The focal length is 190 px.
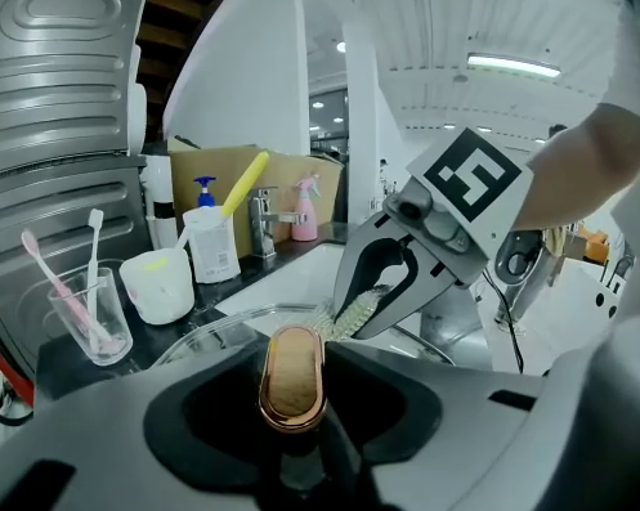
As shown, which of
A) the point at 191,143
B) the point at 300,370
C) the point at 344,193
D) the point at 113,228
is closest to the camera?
the point at 300,370

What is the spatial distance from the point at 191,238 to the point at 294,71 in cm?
115.3

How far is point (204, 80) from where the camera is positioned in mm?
1064

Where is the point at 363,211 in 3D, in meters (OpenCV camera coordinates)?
(0.412, -0.405, 1.795)

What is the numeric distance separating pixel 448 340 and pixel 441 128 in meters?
6.097

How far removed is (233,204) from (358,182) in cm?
172.6

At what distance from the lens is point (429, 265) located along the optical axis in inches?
6.16

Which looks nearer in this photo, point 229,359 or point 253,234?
point 229,359

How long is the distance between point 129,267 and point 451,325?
0.463 m

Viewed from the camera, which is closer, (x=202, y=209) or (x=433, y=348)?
(x=433, y=348)

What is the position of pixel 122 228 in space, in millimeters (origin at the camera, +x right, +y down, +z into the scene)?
(-526, -73, 362)

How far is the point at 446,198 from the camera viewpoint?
5.16 inches

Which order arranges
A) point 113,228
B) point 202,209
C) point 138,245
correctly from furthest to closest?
1. point 138,245
2. point 113,228
3. point 202,209

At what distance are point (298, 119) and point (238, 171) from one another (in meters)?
0.713

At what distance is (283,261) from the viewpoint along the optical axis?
476 millimetres

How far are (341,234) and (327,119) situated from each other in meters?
5.450

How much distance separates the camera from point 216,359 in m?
0.065

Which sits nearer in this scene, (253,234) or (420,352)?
(420,352)

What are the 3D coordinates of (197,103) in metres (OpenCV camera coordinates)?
(-0.974, -1.289, 1.163)

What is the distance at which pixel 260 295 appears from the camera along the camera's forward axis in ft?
1.093

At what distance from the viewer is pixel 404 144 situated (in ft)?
17.257

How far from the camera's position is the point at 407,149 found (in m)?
5.249

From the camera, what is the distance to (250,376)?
7.7 cm
